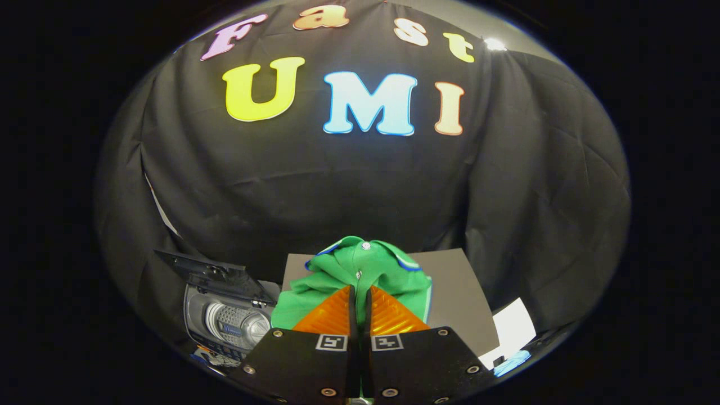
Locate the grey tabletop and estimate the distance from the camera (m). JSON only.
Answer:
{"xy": [455, 292], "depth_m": 0.295}

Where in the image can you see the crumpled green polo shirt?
[360,270]

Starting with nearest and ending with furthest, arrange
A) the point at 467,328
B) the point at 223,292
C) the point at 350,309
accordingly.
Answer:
the point at 350,309 < the point at 467,328 < the point at 223,292

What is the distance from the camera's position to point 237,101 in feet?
1.46

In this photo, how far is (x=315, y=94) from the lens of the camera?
53.6 cm

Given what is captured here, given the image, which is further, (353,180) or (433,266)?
(353,180)

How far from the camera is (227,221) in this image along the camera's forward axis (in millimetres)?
701

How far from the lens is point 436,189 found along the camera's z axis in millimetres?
875

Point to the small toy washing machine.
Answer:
(230, 320)

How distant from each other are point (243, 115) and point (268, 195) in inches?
16.26

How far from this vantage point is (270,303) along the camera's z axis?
414 mm

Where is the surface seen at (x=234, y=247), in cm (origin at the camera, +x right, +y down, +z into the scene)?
(-69.0, 23.0, 78.5)

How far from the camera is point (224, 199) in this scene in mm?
644

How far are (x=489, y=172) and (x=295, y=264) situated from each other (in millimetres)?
896

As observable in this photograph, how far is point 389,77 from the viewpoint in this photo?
515mm

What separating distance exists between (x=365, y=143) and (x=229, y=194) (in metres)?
0.64

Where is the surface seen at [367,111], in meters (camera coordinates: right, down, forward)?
(0.011, -0.427, 0.605)

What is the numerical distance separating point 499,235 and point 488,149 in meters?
0.48

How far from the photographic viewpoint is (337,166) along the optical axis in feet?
2.40

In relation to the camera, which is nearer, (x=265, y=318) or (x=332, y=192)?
(x=265, y=318)
